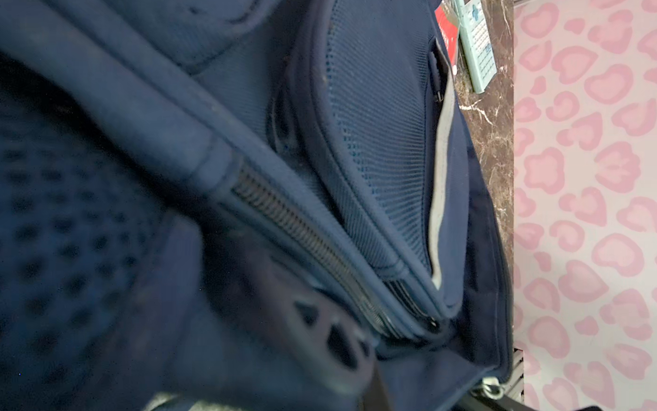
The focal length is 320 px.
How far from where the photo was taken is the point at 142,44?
0.062 meters

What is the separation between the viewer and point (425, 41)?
0.188 metres

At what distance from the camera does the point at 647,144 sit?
530 millimetres

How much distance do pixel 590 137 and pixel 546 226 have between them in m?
0.187

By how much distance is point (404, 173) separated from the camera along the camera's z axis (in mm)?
133

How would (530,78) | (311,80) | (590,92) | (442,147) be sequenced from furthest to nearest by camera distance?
(530,78) > (590,92) > (442,147) > (311,80)

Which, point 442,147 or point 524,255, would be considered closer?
point 442,147

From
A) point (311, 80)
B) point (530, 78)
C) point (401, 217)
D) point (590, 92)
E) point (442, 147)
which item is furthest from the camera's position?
point (530, 78)

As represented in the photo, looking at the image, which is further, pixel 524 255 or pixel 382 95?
pixel 524 255

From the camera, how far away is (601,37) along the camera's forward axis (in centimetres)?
57.2

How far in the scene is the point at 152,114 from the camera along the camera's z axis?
0.062 m

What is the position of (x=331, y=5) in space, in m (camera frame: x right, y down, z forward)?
(0.001, -0.063, 0.101)

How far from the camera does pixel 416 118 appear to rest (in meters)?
0.155

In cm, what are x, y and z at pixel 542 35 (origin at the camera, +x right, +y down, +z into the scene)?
(47.6, -35.5, 64.4)

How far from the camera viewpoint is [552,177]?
0.635 metres

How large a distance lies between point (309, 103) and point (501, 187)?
0.588 metres

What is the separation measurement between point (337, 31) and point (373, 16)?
0.042 m

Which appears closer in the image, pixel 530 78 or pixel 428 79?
pixel 428 79

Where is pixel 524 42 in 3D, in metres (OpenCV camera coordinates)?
(0.451, -0.351, 0.668)

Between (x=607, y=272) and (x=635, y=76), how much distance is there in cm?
34.8

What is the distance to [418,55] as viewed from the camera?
0.174 m

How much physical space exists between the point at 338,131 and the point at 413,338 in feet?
0.307

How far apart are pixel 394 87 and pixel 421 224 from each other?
2.34 inches
